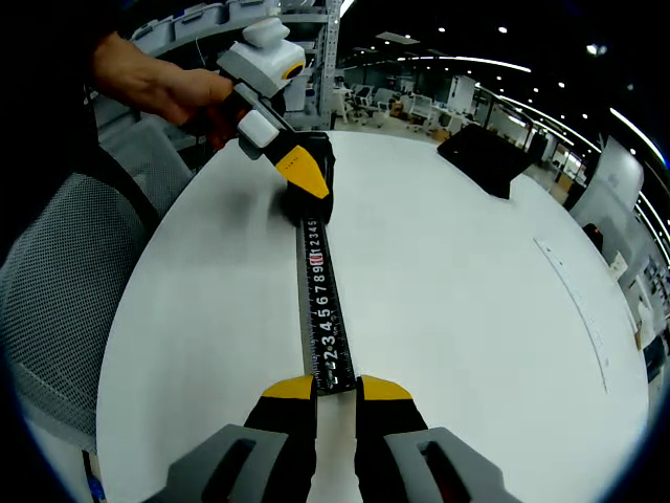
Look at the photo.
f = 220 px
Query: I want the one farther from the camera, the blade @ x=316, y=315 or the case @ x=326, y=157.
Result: The case
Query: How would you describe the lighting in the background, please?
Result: Dark ceiling with bright strip and spot lights
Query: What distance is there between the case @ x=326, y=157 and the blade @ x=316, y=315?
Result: About 0.145 metres
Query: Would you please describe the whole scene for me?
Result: A gripper with yellow-tipped jaws is at the end of a black measuring tape pulled out across a white table. On the far side, a person's hand holds another yellow-tipped device by the tape's case. Behind the table is a large office space with chairs, desks and metal shelving.
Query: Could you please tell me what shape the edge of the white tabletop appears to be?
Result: Curved, as seen through the wide lens
